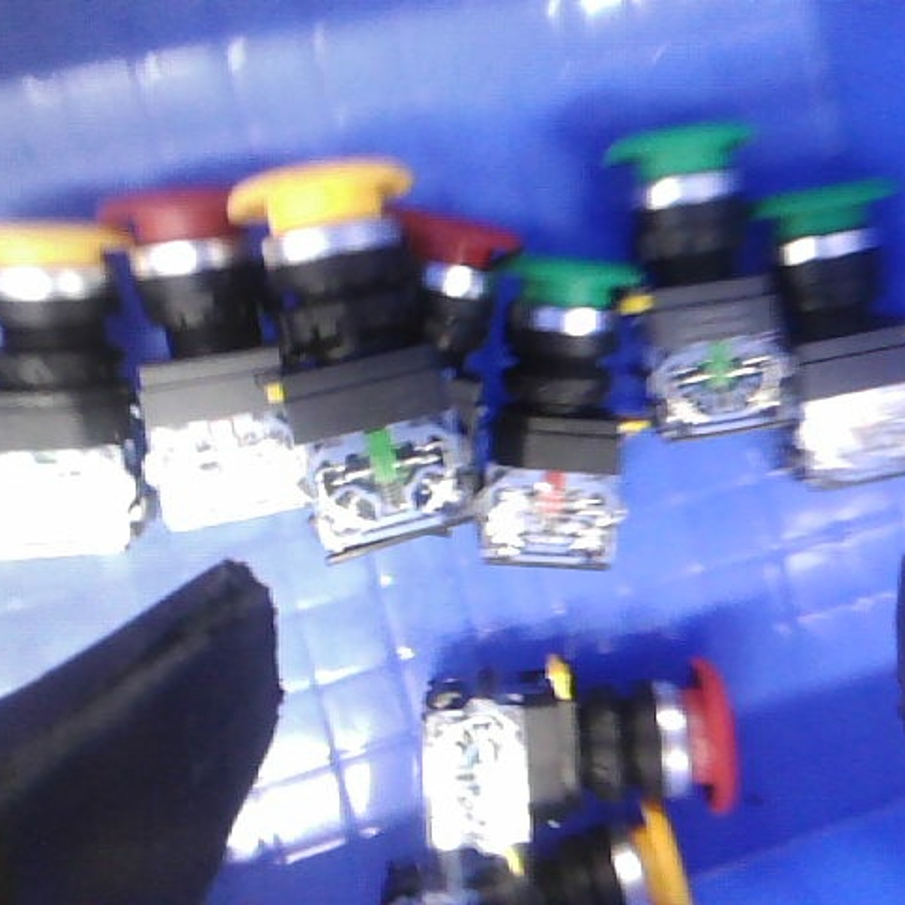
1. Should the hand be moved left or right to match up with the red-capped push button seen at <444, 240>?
Left.
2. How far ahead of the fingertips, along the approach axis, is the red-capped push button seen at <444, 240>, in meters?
Approx. 0.120 metres.
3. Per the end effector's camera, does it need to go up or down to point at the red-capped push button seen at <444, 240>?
Up.
